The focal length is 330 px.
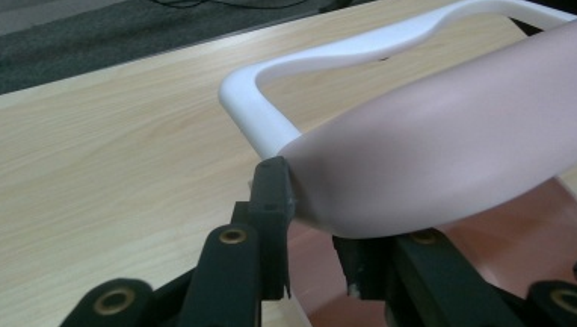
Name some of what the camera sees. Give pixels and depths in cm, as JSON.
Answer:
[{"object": "pink lid", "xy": [449, 149], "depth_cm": 6.8}]

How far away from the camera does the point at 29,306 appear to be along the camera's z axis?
0.27 meters

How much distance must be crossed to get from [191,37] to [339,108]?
3.502 feet

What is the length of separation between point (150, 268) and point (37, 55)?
1.26 metres

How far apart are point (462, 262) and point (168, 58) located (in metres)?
0.42

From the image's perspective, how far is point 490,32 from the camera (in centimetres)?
50.9

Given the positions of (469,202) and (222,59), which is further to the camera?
(222,59)

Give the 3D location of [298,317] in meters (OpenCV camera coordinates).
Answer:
(0.009, 0.139, 0.296)

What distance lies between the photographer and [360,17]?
19.19 inches

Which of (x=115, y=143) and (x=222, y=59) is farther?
(x=222, y=59)

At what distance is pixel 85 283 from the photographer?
288mm

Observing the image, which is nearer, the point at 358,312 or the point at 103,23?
the point at 358,312

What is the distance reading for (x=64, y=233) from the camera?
30.3 centimetres

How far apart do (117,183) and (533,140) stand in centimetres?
34.9

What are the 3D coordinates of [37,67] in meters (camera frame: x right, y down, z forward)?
(-0.898, -0.343, 1.132)

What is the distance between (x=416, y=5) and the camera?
0.52m

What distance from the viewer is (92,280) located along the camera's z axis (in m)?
0.29

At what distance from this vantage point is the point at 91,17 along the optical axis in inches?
49.36
